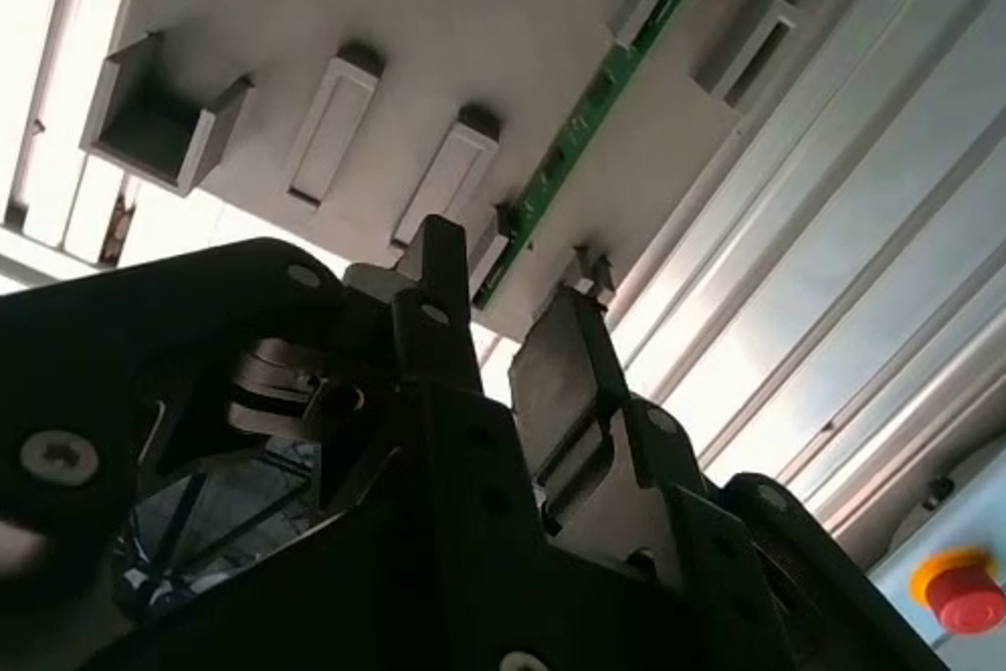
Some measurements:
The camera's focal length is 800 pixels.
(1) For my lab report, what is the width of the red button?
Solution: I'd estimate 2.7 centimetres.
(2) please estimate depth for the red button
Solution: Approximately 33.1 centimetres.
